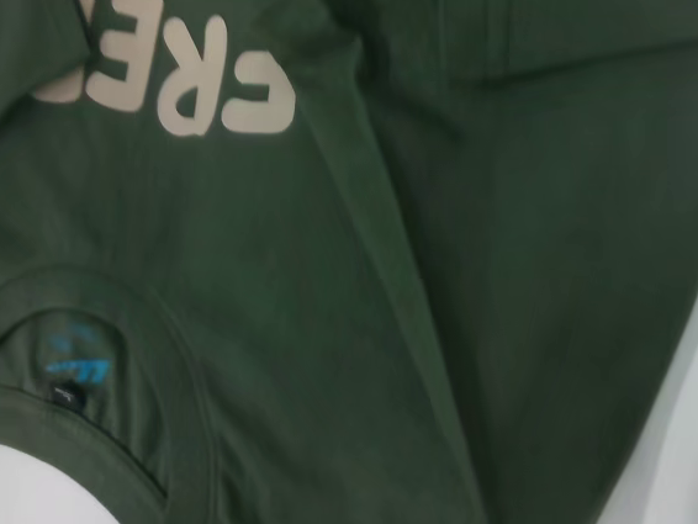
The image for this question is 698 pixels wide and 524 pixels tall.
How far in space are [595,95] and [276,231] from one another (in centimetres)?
13.2

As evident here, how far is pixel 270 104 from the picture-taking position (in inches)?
12.21

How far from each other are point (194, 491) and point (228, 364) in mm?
55

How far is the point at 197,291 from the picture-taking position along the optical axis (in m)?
0.321

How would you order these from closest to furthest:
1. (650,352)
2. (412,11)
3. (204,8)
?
(650,352) < (412,11) < (204,8)

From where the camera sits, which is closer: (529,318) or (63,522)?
(529,318)

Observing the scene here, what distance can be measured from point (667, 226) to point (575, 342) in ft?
0.152

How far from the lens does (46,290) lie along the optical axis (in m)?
0.361

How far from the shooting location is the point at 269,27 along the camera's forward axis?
307mm

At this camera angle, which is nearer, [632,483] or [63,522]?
[632,483]

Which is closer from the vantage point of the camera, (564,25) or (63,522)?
(564,25)

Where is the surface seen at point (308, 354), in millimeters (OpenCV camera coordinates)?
(-16, 36, 293)

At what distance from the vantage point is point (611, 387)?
0.237 m

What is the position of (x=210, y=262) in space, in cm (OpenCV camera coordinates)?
(-5.9, 0.0, 31.9)

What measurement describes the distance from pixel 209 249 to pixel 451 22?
0.446ft

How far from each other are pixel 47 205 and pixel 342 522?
0.683ft

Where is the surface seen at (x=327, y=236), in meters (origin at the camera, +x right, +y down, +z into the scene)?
(-0.008, -0.010, 0.293)

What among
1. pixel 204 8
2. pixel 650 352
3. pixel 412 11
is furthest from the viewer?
pixel 204 8

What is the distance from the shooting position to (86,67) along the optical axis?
361mm

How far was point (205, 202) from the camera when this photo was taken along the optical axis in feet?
1.060

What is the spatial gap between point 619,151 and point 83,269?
0.242 m

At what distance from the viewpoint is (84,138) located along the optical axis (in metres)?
0.359

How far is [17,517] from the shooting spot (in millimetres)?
376
